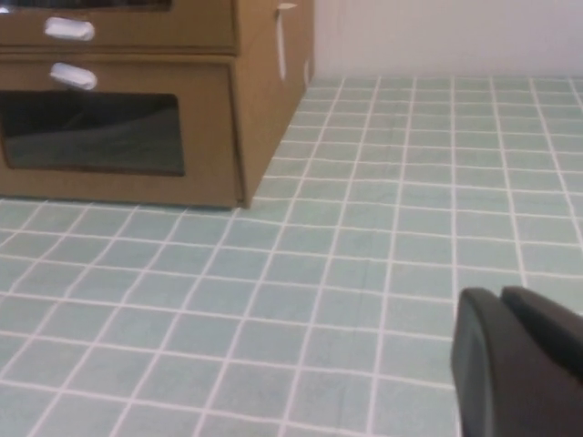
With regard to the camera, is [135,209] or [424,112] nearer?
[135,209]

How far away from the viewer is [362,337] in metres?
0.371

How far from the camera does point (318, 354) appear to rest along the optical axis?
36.0 cm

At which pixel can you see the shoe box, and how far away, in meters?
[137,23], 0.432 meters

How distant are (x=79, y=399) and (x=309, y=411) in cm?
14.3

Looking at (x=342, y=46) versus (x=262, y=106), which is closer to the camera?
(x=262, y=106)

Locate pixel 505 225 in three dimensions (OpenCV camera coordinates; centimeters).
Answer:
(18.6, 0.0, 46.6)

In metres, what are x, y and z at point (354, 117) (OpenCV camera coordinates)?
(0.085, -0.130, 0.668)

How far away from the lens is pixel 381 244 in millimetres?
455

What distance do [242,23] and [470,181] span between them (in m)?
0.260

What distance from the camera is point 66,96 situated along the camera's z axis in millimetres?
489

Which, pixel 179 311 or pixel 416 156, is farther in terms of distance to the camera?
pixel 416 156

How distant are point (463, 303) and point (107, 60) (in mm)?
418

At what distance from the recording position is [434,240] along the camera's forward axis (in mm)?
454

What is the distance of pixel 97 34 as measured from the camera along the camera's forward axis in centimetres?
44.4

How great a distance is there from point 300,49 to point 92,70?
0.927 ft

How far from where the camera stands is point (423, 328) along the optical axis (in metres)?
0.374

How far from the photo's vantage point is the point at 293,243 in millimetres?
465
